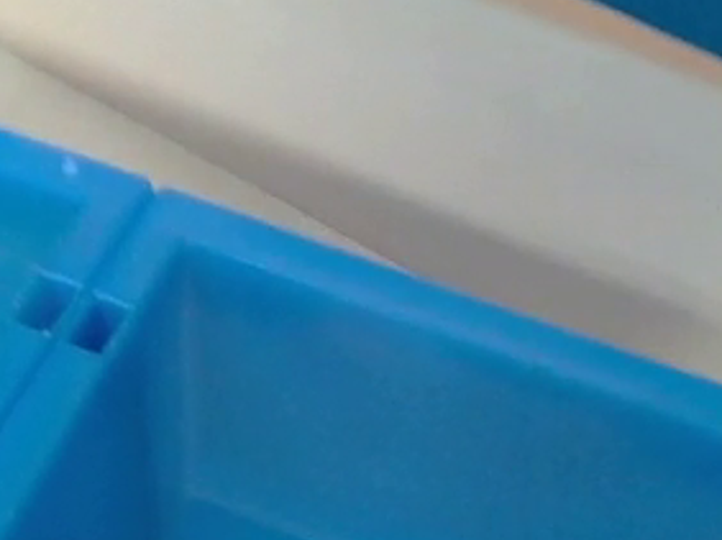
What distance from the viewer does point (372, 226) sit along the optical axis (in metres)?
0.343

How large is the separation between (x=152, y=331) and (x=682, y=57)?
0.467ft

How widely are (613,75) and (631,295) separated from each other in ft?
0.247

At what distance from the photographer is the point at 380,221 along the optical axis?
33.9 centimetres

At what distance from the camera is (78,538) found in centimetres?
20.1

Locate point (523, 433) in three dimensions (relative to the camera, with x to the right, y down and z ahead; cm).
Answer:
(3.3, 3.4, 20.8)

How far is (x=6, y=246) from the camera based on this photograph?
221 millimetres

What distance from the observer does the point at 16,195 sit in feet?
0.684

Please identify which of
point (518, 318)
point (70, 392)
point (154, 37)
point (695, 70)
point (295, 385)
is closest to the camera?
point (70, 392)

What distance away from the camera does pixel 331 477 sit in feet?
0.801

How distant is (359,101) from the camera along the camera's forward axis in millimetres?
309

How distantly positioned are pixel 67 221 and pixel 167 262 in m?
0.026

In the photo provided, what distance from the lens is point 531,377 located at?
196 millimetres

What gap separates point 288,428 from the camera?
235 millimetres

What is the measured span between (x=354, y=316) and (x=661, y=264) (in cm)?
12.5

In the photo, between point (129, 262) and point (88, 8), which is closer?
point (129, 262)

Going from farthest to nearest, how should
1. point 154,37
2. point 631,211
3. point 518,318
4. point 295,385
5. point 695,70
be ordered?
1. point 154,37
2. point 631,211
3. point 695,70
4. point 295,385
5. point 518,318

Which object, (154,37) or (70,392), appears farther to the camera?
(154,37)

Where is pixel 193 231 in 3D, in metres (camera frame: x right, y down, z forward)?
(-0.034, -0.008, 0.203)

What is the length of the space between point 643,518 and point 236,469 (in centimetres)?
10.1

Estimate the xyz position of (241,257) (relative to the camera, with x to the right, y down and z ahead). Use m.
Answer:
(-0.024, -0.003, 0.200)

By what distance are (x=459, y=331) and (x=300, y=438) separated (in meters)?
0.059

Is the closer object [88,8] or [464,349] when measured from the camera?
[464,349]
